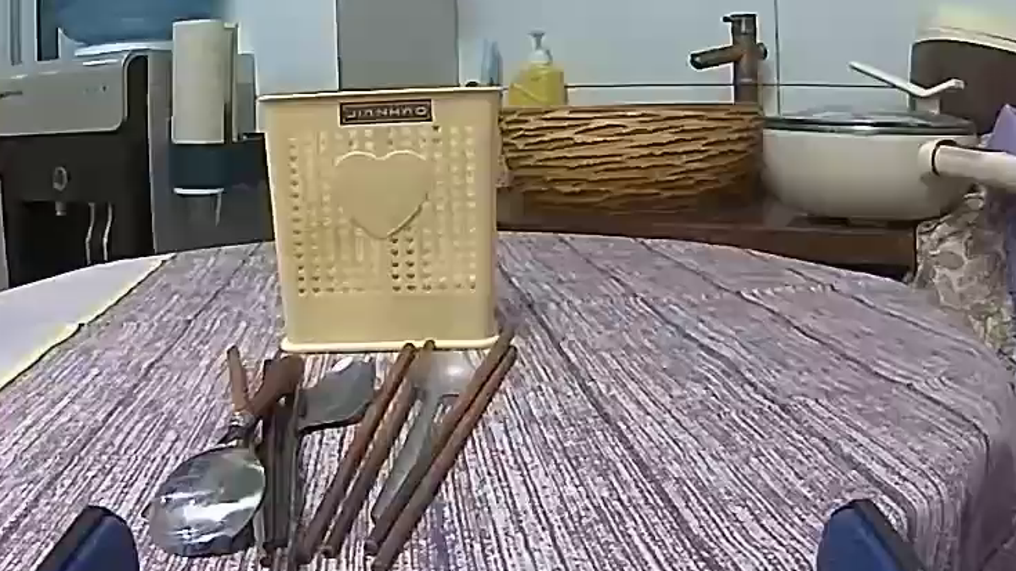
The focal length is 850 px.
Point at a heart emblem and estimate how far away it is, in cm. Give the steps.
Position in the image: (383, 217)
Edge pixels: (336, 194), (427, 194)
Apparent size = 427 − 336 = 91 px
Physical size ≈ 5.3 cm
Depth = focal length × physical size ÷ apparent size = 850 × 5.3 ÷ 91 = 49.5 cm
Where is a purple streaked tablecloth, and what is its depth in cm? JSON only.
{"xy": [613, 480], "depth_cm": 32.0}
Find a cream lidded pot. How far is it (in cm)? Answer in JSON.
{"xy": [863, 172], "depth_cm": 89.1}
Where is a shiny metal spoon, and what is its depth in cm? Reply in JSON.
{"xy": [206, 513], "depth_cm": 27.8}
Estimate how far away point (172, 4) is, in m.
1.156
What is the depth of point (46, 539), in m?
0.268
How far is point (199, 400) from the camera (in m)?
0.423
